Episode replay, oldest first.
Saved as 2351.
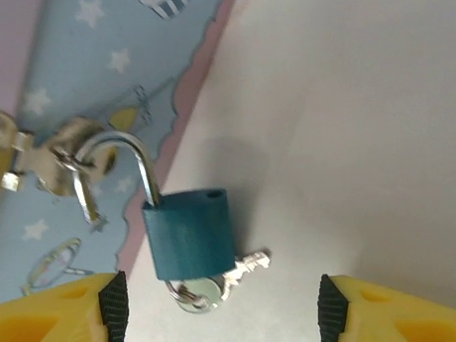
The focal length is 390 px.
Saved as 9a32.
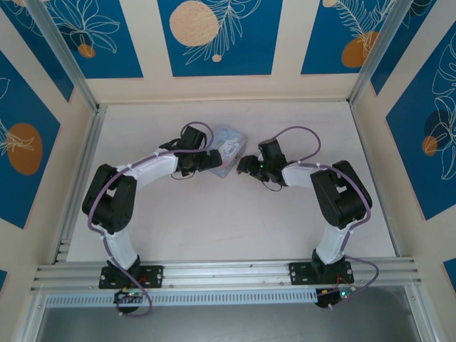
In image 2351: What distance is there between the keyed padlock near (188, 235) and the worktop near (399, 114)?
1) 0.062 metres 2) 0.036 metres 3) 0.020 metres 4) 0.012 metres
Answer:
1) 0.062 metres
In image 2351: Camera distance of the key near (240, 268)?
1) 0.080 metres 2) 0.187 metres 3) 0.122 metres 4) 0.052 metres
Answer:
3) 0.122 metres
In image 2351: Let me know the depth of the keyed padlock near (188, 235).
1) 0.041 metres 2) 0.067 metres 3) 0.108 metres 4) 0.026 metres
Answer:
3) 0.108 metres
